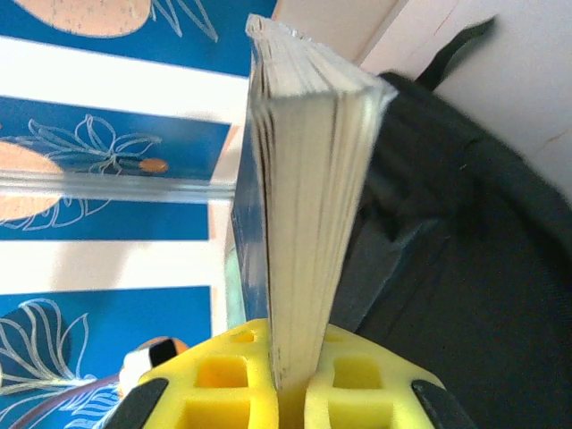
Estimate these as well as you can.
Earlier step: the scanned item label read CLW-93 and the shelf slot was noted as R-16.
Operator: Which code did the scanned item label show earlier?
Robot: CLW-93
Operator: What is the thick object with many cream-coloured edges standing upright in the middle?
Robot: It is a book, seen from the edge of its pages.
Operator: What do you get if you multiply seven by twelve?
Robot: Seven times twelve is eighty-four.
Operator: distance from camera to the bag @ x=474, y=268 (mm)? Digits only.
Robot: 235
Operator: Distance between pixel x=395, y=115 and the bag @ x=474, y=268 please
I need it in mm. Digits only.
Robot: 137
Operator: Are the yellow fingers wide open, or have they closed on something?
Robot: The gripper is closed around the item between its fingers.
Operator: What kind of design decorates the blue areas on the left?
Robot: They have white line drawings that look like flowers or leaves, along with peach-coloured rounded shapes.
